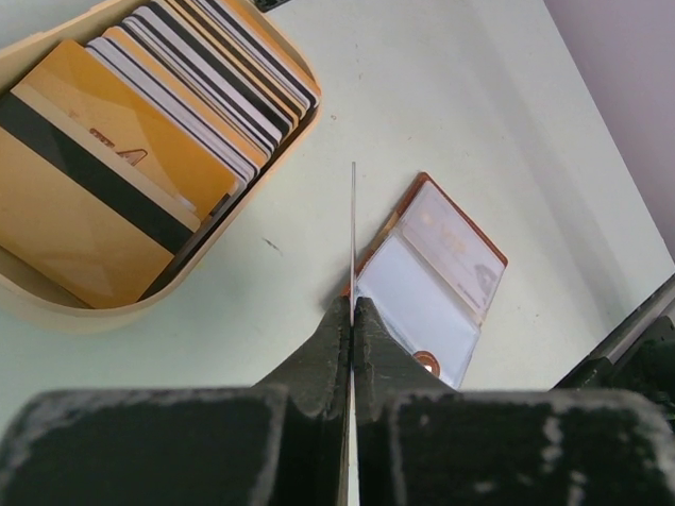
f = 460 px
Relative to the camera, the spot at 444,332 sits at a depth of 0.300 m.
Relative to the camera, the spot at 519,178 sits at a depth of 0.443 m.
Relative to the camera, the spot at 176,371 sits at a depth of 0.208 m.
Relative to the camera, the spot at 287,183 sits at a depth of 0.279 m.
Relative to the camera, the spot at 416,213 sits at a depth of 0.322 m.
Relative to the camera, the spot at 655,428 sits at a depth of 0.031 m.
